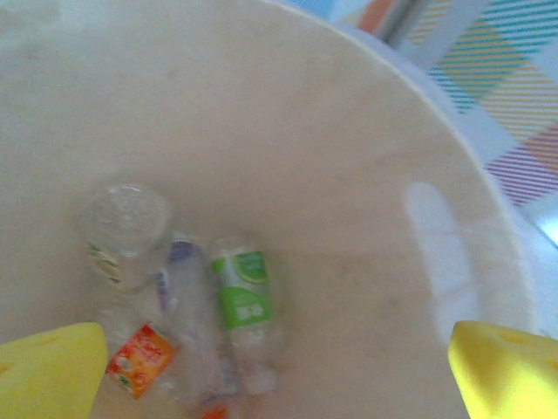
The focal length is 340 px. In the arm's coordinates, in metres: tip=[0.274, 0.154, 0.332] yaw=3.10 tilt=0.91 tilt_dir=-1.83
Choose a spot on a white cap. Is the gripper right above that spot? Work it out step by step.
White cap: at (260, 383)
Going straight down, the gripper lands at: (200, 358)
Gap right in the image ~ 0.060 m
Gap up in the image ~ -0.023 m
Image right, in the arm's axes = (cos(yaw), sin(yaw)) = (cos(3.10), sin(3.10)) = (-0.999, 0.042)
Image up, in the arm's axes = (-sin(yaw), cos(yaw)) = (-0.042, -0.999)
Move = gap right * image right + gap up * image up = 0.060 * (-0.999, 0.042) + (-0.023) * (-0.042, -0.999) = (-0.059, 0.025) m
New position = tip + move = (0.274, 0.154) + (-0.059, 0.025) = (0.215, 0.179) m
Length of the move = sqrt((-0.059)**2 + 0.025**2) = 0.064 m
Lined up (within 0.02 m)? 0.064 >= 0.02, so no
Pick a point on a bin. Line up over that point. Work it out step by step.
Bin: at (282, 127)
Going straight down, the gripper lands at: (200, 358)
Gap right in the image ~ 0.027 m
Gap up in the image ~ 0.136 m
Image right, in the arm's axes = (cos(yaw), sin(yaw)) = (cos(3.10), sin(3.10)) = (-0.999, 0.042)
Image up, in the arm's axes = (-sin(yaw), cos(yaw)) = (-0.042, -0.999)
Move = gap right * image right + gap up * image up = 0.027 * (-0.999, 0.042) + 0.136 * (-0.042, -0.999) = (-0.033, -0.135) m
New position = tip + move = (0.274, 0.154) + (-0.033, -0.135) = (0.241, 0.019) m
Length of the move = sqrt((-0.033)**2 + (-0.135)**2) = 0.139 m
Lined up before moving (within 0.02 m)? 0.139 >= 0.02, so no
